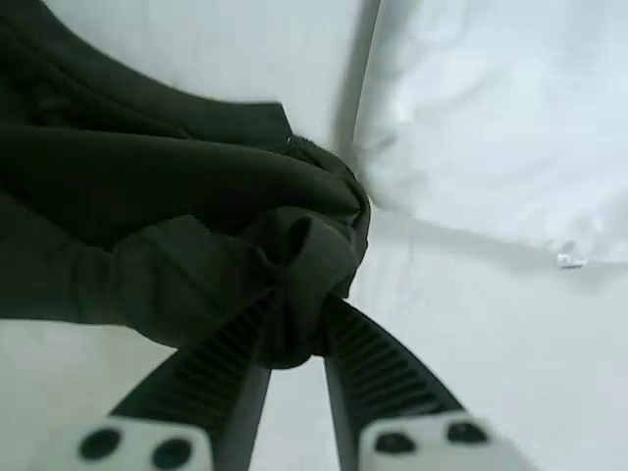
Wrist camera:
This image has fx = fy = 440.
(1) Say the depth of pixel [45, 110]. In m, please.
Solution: 0.162 m
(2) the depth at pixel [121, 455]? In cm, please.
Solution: 6.9 cm
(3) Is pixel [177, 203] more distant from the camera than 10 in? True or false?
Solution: false
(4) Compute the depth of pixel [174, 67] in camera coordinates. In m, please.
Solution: 0.176 m
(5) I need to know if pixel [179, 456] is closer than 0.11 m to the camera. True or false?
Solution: true
